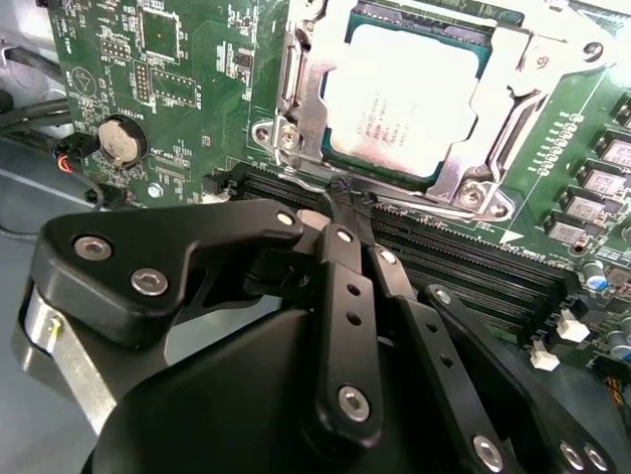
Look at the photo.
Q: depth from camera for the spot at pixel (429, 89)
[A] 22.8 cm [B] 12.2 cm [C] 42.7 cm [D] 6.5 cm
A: [B]
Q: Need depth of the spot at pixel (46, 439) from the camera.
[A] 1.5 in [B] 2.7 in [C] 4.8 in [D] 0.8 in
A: [C]
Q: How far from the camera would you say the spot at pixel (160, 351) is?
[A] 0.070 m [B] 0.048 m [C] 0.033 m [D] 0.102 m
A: [A]
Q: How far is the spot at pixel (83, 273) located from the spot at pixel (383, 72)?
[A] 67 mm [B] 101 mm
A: [B]
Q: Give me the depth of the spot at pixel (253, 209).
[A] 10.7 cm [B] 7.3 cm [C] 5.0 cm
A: [A]
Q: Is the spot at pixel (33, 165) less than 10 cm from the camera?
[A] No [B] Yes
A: [A]
